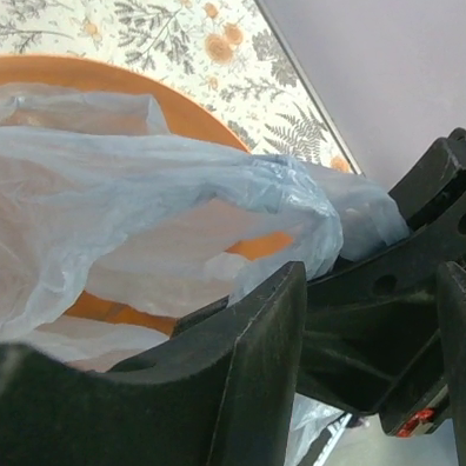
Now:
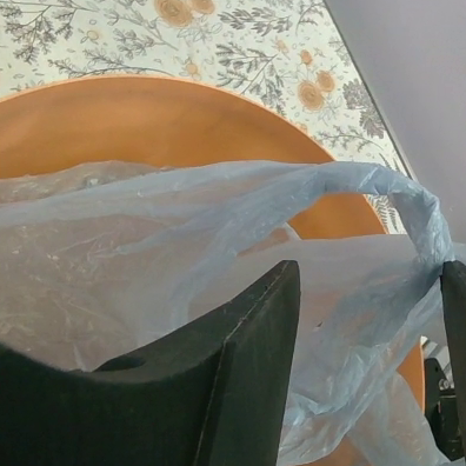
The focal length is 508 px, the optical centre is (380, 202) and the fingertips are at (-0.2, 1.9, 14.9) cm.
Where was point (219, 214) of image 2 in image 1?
[109, 195]
